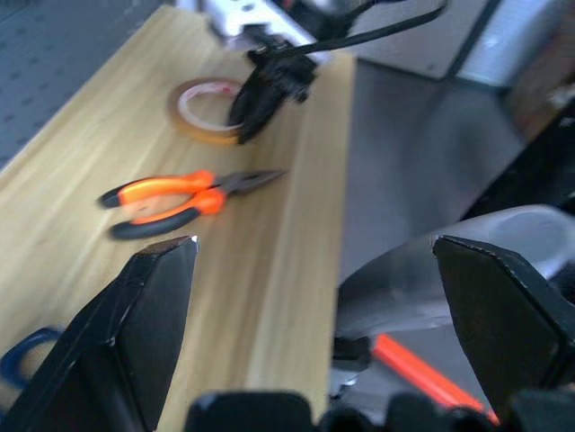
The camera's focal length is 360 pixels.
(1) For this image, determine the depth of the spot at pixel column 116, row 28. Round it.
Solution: About 0.40 meters
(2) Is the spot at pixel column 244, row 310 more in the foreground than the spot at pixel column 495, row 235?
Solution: Yes
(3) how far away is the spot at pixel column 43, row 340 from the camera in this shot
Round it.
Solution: About 0.22 meters
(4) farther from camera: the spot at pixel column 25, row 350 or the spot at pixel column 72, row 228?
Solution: The spot at pixel column 72, row 228
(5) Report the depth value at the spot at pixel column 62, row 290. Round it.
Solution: About 0.24 meters
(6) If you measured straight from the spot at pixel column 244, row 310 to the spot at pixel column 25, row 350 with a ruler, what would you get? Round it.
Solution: About 0.14 meters
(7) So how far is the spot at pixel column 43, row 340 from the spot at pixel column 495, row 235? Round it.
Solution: About 0.36 meters
